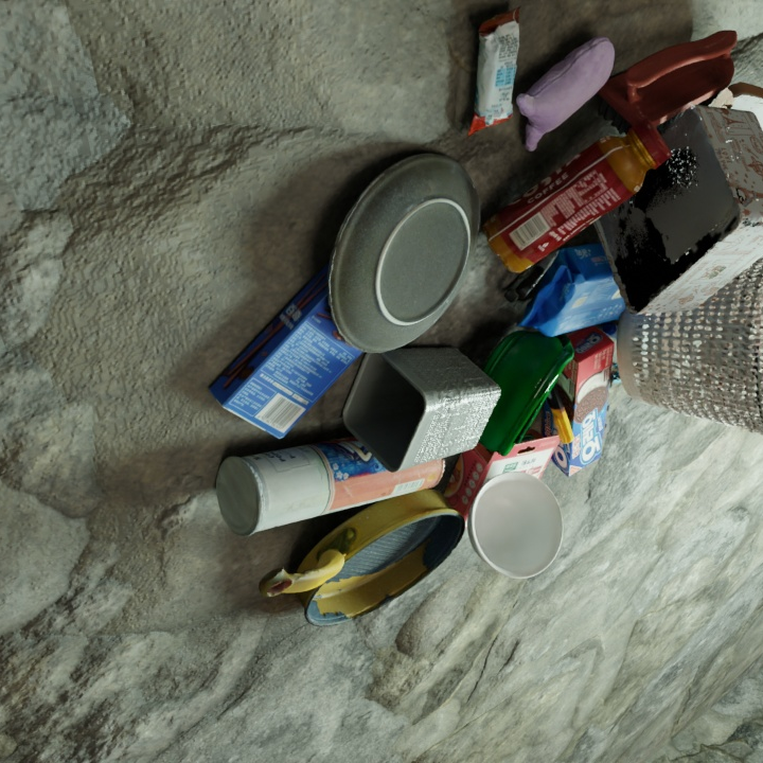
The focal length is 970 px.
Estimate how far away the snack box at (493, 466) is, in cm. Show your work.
Edge pixels: (444, 498), (557, 436)
Physical size parallel to the image plane ≈ 15.2 cm
Size in the image = √((557 - 444)² + (498 - 436)²) = 129 px
Distance from the camera = focal length · physical size / size in the image = 970 · 15.2 / 129 = 114.3 cm
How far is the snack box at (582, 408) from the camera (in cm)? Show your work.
Edge pixels: (589, 327), (572, 475)
Physical size parallel to the image plane ≈ 17.6 cm
Size in the image = √((589 - 572)² + (475 - 327)²) = 149 px
Distance from the camera = focal length · physical size / size in the image = 970 · 17.6 / 149 = 114.6 cm
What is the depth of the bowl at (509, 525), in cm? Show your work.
Edge pixels: (514, 471), (514, 578)
Physical size parallel to the image plane ≈ 12.1 cm
Size in the image = 578 - 471 = 107 px
Distance from the camera = focal length · physical size / size in the image = 970 · 12.1 / 107 = 109.7 cm
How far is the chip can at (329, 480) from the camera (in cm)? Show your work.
Edge pixels: (216, 497), (445, 461)
Physical size parallel to the image plane ≈ 21.9 cm
Size in the image = √((445 - 216)² + (497 - 461)²) = 232 px
Distance from the camera = focal length · physical size / size in the image = 970 · 21.9 / 232 = 91.6 cm
